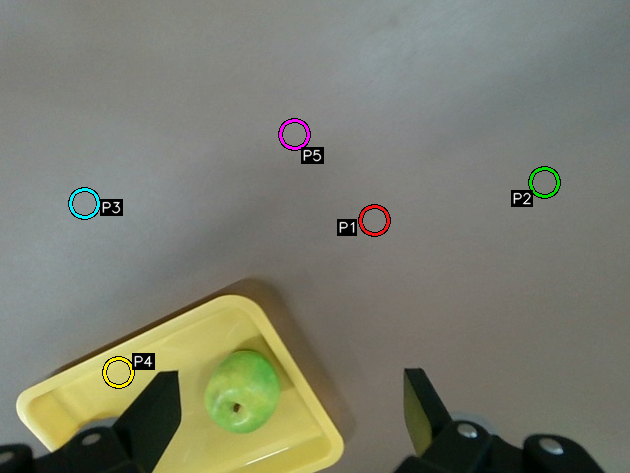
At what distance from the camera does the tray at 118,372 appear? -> 459 mm
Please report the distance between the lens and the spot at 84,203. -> 401 mm
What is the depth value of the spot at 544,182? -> 387 mm
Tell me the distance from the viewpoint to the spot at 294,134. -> 376 mm
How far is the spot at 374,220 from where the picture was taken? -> 402 mm
